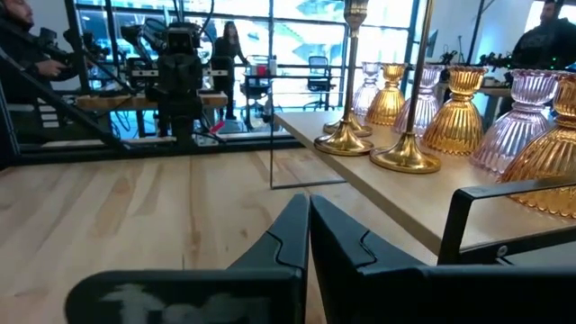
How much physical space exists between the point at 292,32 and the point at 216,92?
3.644 meters

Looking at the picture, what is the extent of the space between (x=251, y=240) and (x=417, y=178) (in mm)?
240

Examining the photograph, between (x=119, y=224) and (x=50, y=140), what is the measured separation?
486mm

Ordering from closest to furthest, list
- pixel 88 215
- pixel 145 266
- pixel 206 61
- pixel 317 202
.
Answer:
pixel 317 202 → pixel 145 266 → pixel 88 215 → pixel 206 61

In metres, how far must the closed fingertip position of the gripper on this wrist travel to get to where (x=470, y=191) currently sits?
0.092

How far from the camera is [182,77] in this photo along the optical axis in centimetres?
52.0

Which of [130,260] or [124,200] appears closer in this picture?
[130,260]

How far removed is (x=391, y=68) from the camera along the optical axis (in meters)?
0.438

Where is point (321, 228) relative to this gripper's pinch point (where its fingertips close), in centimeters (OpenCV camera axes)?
(-0.1, 0.1, -2.5)

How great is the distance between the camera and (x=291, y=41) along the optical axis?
397.2cm

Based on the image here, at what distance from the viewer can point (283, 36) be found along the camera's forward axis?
12.856ft

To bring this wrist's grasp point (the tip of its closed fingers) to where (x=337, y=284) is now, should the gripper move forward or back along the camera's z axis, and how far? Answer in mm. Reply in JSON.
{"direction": "back", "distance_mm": 36}

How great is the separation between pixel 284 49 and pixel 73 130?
140.92 inches

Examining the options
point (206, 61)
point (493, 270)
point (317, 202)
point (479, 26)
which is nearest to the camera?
point (493, 270)

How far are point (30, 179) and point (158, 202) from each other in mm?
296

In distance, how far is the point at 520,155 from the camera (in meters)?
0.225

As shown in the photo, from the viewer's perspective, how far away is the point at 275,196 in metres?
0.530

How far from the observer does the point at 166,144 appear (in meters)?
0.738

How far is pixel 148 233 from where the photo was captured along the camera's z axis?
409mm

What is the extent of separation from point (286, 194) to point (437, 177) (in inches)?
12.54

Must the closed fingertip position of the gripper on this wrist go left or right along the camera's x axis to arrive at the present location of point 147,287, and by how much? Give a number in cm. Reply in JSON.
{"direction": "left", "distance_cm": 2.7}

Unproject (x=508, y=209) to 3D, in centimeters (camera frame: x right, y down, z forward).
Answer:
(15.5, 3.4, 20.1)

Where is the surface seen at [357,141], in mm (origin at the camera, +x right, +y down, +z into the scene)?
(77, -20, 316)

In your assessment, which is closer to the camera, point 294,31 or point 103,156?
point 103,156

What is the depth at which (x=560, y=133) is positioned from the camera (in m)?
0.209

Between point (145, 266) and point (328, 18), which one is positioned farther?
point (328, 18)

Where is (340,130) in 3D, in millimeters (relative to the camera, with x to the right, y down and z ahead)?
(60, -33, 327)
